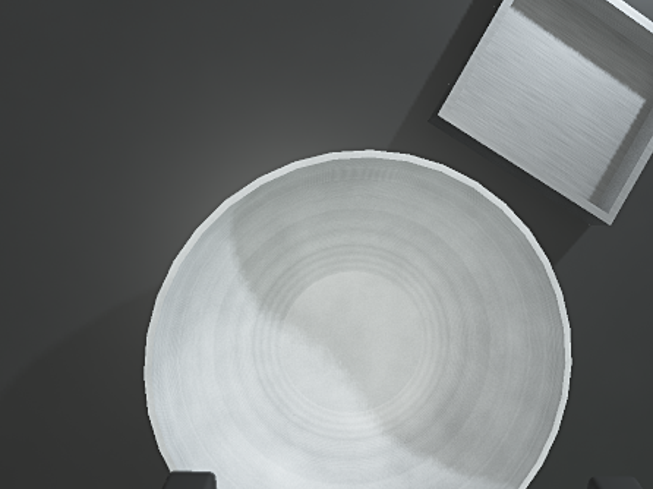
Please determine how far apart the bowl at (359, 362) and the tray at (567, 87) are. In inches, please. Tell me briefly. -> approx 7.5 inches
Compared to the point at (322, 161), how much farther from the lens is the bowl at (359, 362)? In inches, please. Tell me briefly. -> Around 2.3 inches, I think.
Find the distance between the point at (246, 113) and the camera. In inches, please. Tell me briefly. -> It's 11.3 inches away.
